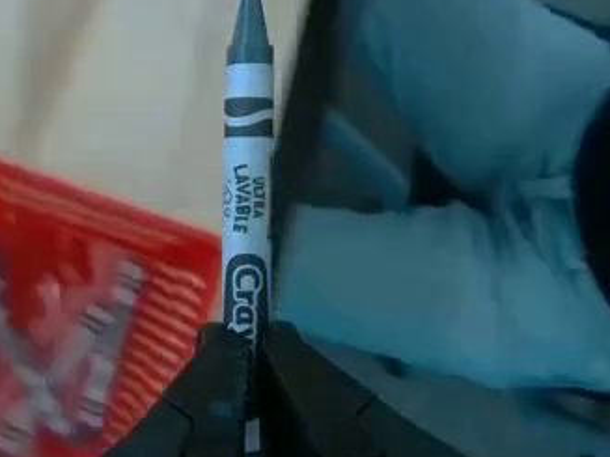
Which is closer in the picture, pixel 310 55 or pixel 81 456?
pixel 81 456

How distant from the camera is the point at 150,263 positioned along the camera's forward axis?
26.6cm

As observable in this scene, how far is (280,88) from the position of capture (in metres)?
0.322

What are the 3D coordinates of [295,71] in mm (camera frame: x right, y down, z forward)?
(-6, -82, 326)

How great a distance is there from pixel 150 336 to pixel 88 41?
0.139 meters

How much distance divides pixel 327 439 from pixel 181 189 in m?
0.242

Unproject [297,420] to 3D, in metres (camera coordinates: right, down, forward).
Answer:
(-0.001, 0.023, 0.074)

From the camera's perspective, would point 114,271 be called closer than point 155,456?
No

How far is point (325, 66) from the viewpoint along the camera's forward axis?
33.5cm

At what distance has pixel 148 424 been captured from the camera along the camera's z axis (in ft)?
0.214

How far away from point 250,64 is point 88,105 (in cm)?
19.6

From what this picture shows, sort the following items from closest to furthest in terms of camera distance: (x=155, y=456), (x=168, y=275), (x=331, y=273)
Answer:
1. (x=155, y=456)
2. (x=168, y=275)
3. (x=331, y=273)

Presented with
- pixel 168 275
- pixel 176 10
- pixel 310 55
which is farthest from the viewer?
pixel 310 55

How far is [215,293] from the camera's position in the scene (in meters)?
0.246

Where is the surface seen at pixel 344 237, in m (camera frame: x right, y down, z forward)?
(0.021, 0.006, 0.368)

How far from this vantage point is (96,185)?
0.903 ft

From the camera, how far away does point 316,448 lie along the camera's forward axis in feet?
0.220

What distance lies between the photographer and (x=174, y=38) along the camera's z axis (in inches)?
11.46

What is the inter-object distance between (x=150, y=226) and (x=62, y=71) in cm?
8.8

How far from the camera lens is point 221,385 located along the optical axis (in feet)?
0.254

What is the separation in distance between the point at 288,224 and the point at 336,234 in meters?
0.035

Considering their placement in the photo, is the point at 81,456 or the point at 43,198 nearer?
the point at 43,198

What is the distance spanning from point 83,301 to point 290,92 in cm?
15.2
